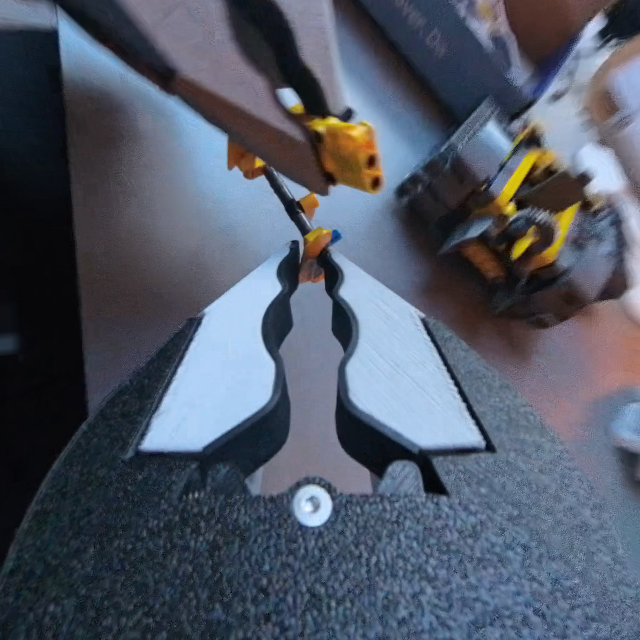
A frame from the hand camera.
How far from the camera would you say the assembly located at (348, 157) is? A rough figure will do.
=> 11 centimeters or so.
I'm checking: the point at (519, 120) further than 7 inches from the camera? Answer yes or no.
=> Yes
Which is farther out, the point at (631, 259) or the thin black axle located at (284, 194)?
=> The point at (631, 259), I'd say.
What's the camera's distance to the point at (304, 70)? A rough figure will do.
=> Looks like 11 centimeters.
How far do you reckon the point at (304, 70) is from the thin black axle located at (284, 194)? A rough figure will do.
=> About 4 centimeters, straight-line.
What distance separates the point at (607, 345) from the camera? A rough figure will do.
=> About 35 centimeters from the camera.
